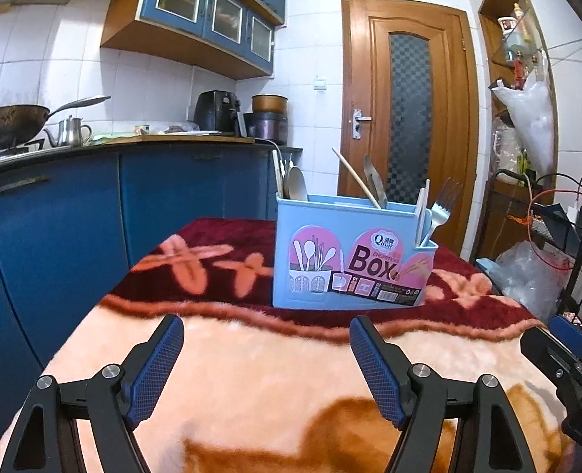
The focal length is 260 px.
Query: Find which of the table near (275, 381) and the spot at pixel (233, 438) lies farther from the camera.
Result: The table near (275, 381).
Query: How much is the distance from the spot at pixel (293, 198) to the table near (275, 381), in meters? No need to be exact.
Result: 0.18m.
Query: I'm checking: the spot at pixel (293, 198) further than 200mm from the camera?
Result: Yes.
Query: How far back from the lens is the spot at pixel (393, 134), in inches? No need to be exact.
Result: 53in.
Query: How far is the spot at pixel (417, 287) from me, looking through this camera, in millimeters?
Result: 276mm.
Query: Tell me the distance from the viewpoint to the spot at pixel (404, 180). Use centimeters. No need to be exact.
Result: 140cm.
